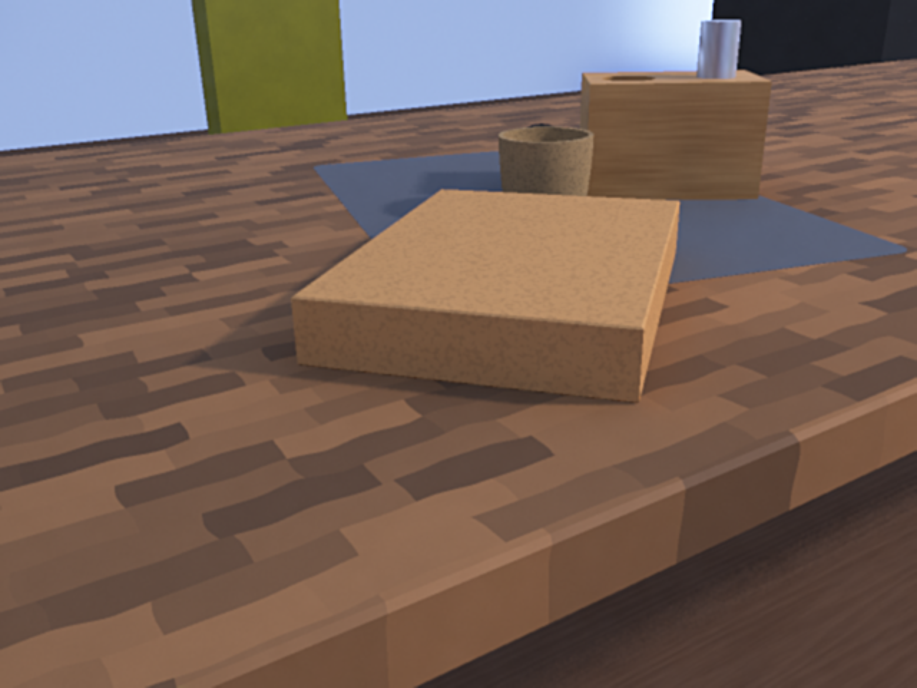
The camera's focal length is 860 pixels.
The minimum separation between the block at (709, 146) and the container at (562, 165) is 1.1 cm.
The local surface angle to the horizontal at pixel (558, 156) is 87 degrees.
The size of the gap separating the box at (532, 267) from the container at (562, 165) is 4.4 cm.
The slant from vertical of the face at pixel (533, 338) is 0 degrees.
